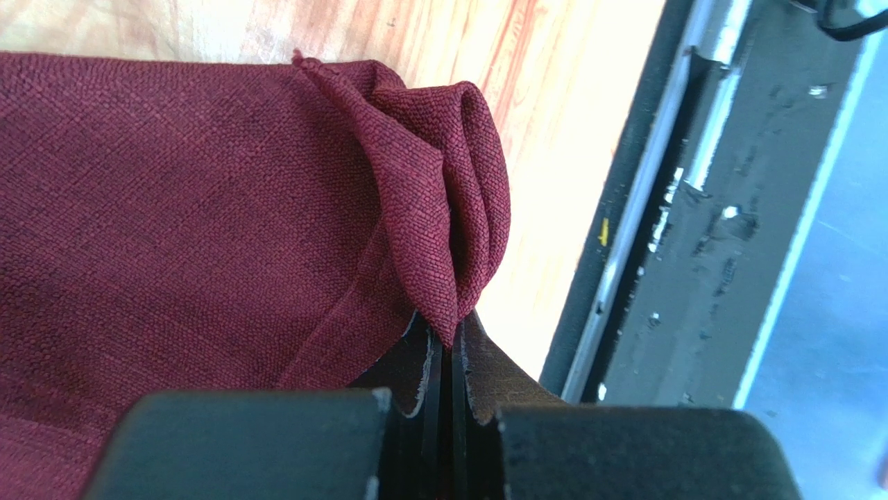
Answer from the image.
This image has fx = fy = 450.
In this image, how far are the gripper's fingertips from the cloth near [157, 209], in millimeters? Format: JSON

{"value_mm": 87}

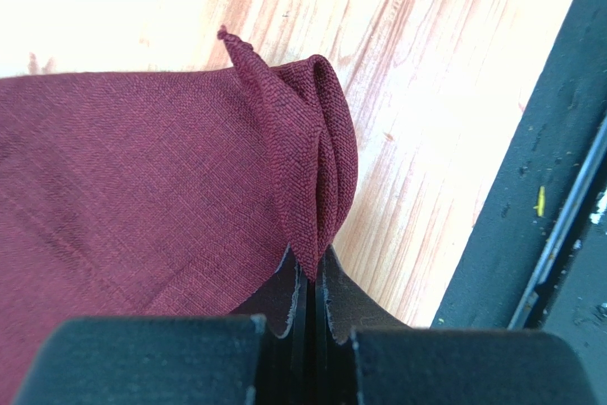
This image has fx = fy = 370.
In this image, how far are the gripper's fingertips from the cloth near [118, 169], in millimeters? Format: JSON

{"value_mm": 90}

